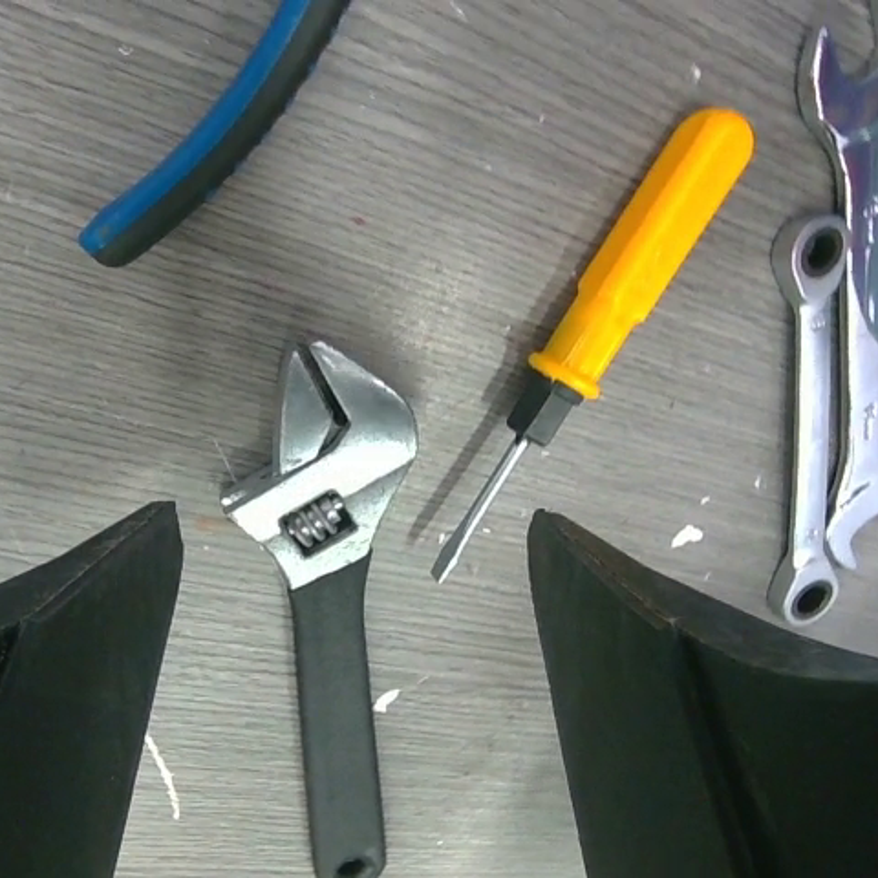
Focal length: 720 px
1. Is it true or false that the silver spanner at (856, 114) lies on the side of the wrench handle at (344, 796) opposite the right?
Options: true | false
false
2. If the picture were mirrored top-to-bottom, would the orange-handled screwdriver at (705, 156) then sit nearer the top edge than the wrench handle at (344, 796)?
Options: yes | no
no
3. When adding a border on one side to centre the silver spanner at (856, 114), which side is left without a border, right or left?
Options: left | right
left
4. Making a two-panel strip of the wrench handle at (344, 796) and the orange-handled screwdriver at (705, 156) arranged as they are in the photo, which panel goes on the right, the orange-handled screwdriver at (705, 156) or the wrench handle at (344, 796)?
Options: the orange-handled screwdriver | the wrench handle
the orange-handled screwdriver
